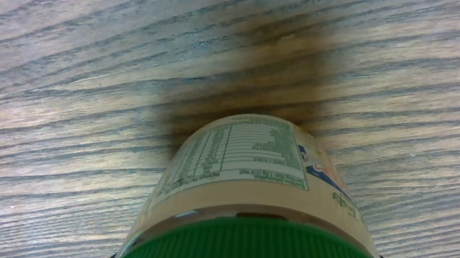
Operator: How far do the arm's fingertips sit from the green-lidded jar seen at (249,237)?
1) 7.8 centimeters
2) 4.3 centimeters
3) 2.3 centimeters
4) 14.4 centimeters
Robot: 2
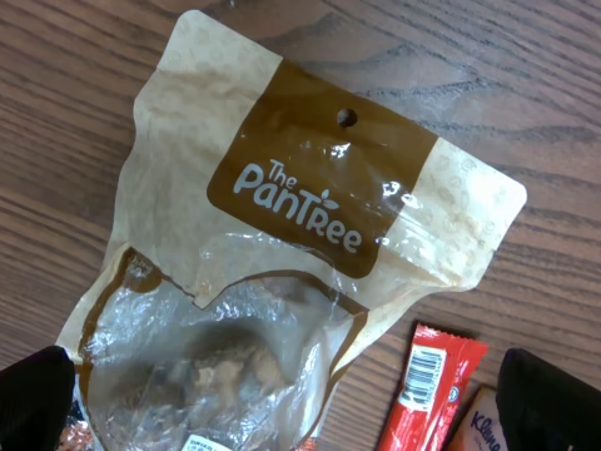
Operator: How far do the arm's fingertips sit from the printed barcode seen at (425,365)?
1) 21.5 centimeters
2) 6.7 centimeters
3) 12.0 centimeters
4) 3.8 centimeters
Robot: 3
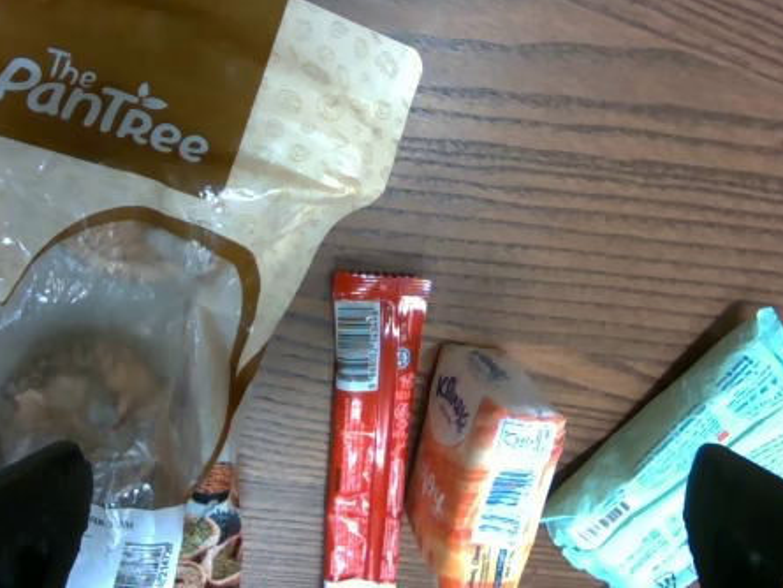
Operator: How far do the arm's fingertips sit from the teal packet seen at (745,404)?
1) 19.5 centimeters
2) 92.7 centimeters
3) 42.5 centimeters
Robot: 1
